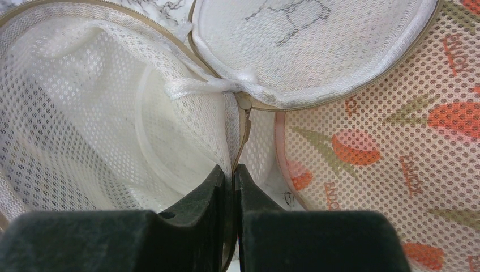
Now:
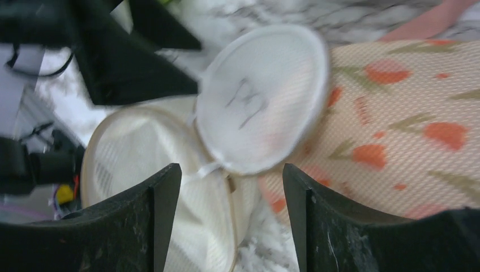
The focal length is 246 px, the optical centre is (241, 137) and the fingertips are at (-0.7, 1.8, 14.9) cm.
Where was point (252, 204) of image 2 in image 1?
[263, 169]
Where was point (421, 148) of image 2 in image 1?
out of view
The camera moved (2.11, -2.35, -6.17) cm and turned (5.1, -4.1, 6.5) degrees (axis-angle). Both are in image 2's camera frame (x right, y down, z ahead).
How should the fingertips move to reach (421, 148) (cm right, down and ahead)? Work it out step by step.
In image 1: out of view, so can't triangulate
Depth by eye ≈ 15.3 cm
Right of the camera = (x − centre x) × depth ÷ focal length = (421 − 241) × 15.3 ÷ 246 = 11.2 cm
Down from the camera = (y − centre y) × depth ÷ focal length = (148 − 137) × 15.3 ÷ 246 = 0.7 cm
From the fingertips = (right, down, depth) − fingertips = (11.2, 0.7, 15.3) − (-0.7, 1.8, 14.9) = (11.9, -1.1, 0.4) cm
Would the fingertips close on that exact spot? no
